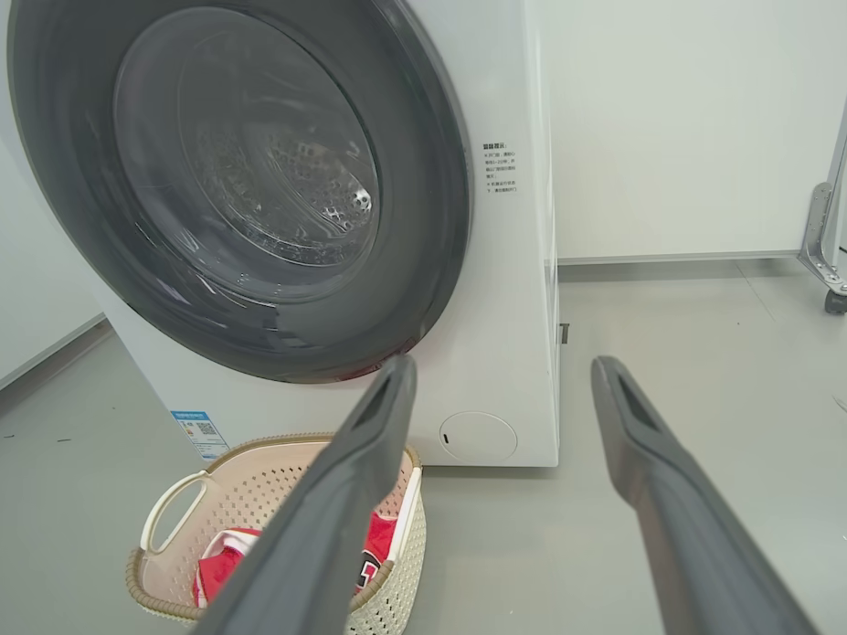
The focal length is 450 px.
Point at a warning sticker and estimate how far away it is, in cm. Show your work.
Position in the image: (500, 158)
Edges: (498, 141), (502, 192)
Size in pixels = sqrt((502 - 498)**2 + (192 - 141)**2) = 51 px
Real size ~ 4.3 cm
Distance from the camera = focal length * real size / size in pixels = 450 * 4.3 / 51 = 37.9 cm
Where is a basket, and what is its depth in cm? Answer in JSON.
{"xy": [248, 481], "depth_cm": 56.5}
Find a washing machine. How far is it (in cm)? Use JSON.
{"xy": [325, 270], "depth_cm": 50.4}
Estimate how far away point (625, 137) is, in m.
0.912
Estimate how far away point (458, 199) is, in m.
0.381
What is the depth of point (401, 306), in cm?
44.4
